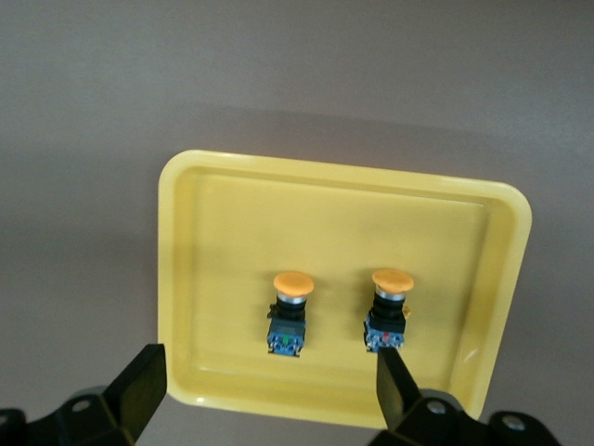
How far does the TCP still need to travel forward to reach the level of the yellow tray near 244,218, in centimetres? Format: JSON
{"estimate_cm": 19.5}
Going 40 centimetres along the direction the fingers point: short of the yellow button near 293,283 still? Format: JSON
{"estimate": false}
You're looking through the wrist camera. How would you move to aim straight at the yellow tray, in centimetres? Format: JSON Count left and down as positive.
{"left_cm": 4.1, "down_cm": -4.3}
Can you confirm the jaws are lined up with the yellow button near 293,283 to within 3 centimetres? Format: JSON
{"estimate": true}
